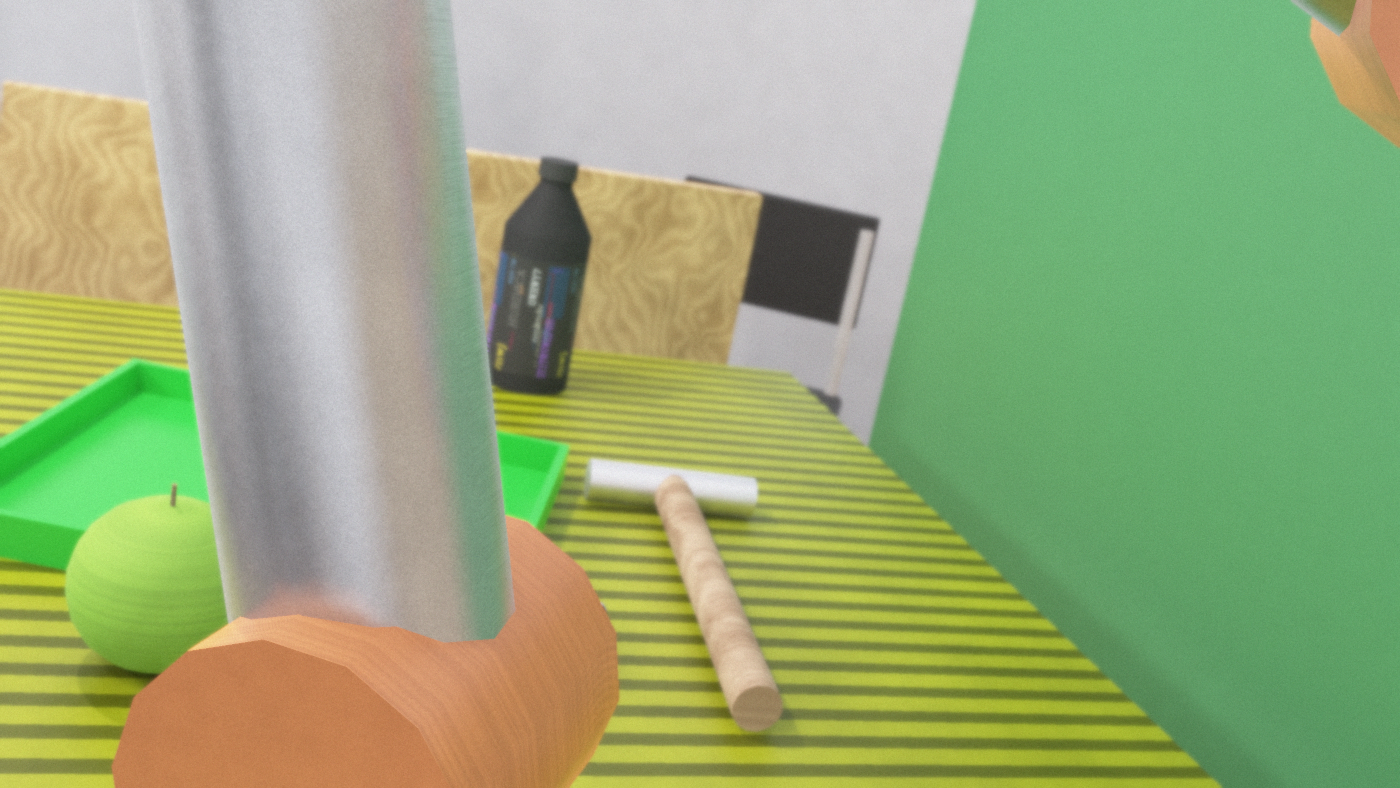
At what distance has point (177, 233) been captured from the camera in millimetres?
310

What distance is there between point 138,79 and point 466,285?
447.6 cm

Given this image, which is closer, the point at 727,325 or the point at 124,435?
the point at 124,435

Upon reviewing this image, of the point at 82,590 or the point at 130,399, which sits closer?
the point at 82,590

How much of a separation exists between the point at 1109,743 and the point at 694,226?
81.5cm

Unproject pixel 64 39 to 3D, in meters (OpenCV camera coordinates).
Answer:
(-1.984, -1.107, 4.369)

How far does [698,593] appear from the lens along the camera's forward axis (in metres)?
0.758

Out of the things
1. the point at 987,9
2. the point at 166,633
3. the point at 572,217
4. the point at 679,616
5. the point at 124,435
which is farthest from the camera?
the point at 987,9

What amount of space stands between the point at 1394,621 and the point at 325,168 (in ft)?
2.144

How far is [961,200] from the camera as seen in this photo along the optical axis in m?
1.227

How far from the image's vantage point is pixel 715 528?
900mm

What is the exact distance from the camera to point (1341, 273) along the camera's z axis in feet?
2.622

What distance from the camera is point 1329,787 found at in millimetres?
773

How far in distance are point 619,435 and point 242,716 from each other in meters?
0.730

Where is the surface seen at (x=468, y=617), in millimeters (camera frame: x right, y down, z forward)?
(-54, 53, 329)

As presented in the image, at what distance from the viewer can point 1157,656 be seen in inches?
36.25

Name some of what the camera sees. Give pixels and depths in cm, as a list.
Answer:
- hammer [702, 569]: 77.7 cm

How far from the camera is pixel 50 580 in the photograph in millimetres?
676
